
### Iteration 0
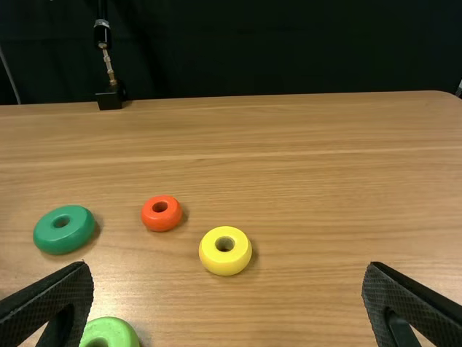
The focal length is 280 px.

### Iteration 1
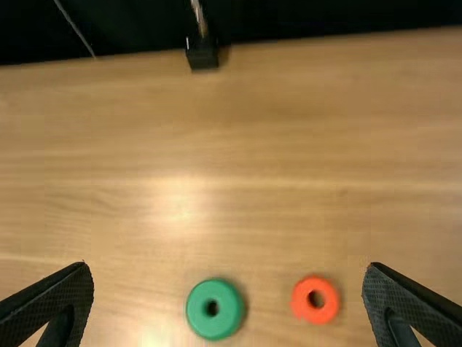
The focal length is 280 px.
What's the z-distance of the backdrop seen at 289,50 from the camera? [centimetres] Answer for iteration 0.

60.8


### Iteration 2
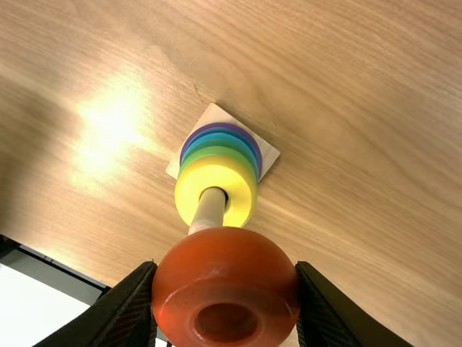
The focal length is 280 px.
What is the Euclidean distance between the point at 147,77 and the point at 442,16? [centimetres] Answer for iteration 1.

43.4


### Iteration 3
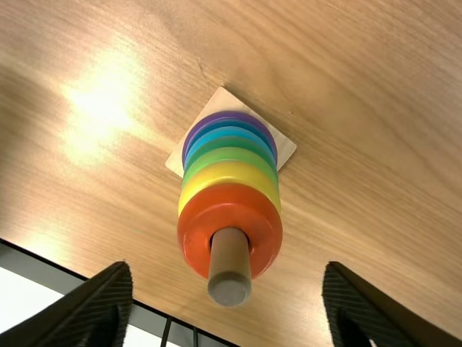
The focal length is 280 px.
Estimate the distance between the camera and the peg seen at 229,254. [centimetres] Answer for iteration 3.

9.9

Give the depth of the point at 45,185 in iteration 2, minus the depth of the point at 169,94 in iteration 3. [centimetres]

6.2

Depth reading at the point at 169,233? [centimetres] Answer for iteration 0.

29.8

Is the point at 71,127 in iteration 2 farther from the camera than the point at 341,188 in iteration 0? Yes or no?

no

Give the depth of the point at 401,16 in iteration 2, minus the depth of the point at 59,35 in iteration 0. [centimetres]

-31.7

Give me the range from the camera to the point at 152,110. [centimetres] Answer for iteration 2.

28.9

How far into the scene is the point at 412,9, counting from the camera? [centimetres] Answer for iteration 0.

56.5

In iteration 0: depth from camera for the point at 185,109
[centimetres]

55.0

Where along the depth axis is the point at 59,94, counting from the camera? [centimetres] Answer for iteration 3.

24.7

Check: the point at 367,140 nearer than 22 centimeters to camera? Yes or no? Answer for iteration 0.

no

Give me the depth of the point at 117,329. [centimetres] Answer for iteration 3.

8.4

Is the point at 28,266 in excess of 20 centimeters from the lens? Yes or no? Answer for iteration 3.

yes

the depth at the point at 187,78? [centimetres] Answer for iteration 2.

28.1

